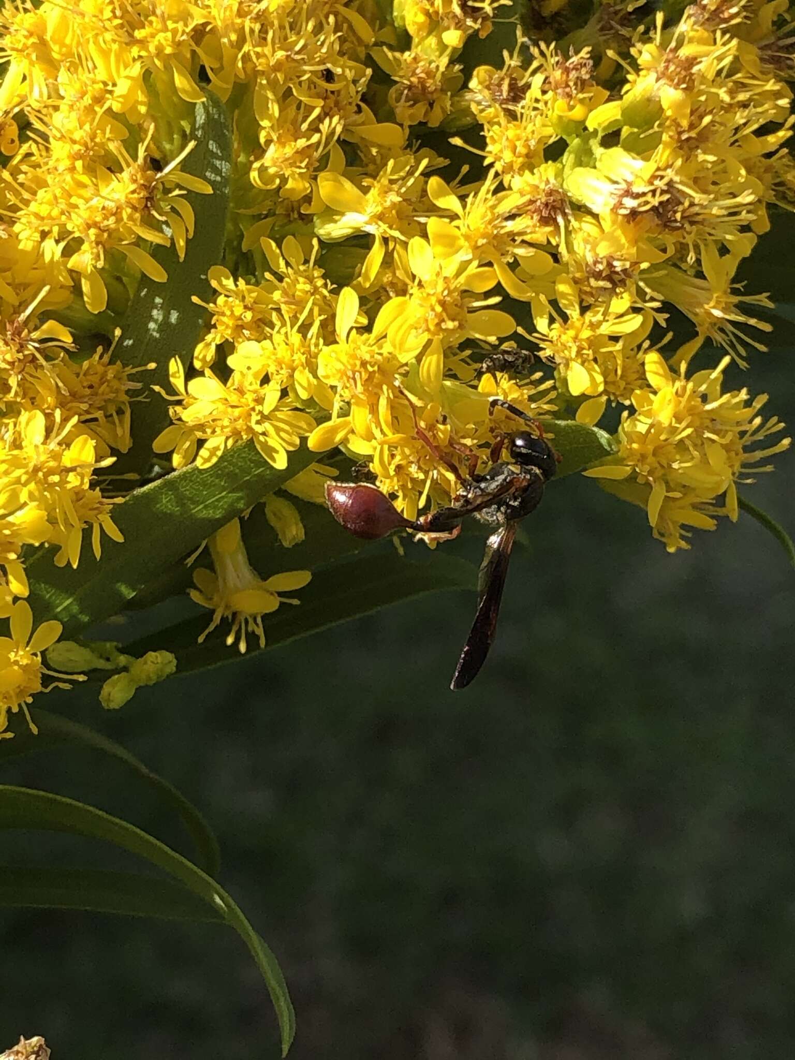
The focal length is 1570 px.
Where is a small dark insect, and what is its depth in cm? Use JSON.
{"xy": [472, 499], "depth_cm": 10.8}
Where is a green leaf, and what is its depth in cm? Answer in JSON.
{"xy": [170, 299], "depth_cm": 10.7}
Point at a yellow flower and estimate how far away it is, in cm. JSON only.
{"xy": [229, 418], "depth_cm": 10.3}
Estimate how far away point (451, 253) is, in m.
0.10
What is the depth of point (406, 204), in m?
0.11
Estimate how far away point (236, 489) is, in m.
0.10
